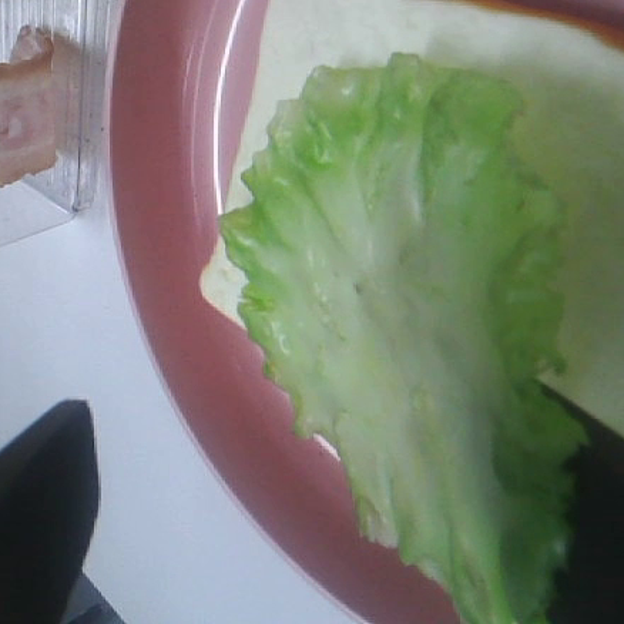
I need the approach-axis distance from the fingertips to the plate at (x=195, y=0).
approx. 10.3 cm
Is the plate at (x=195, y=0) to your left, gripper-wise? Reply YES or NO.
YES
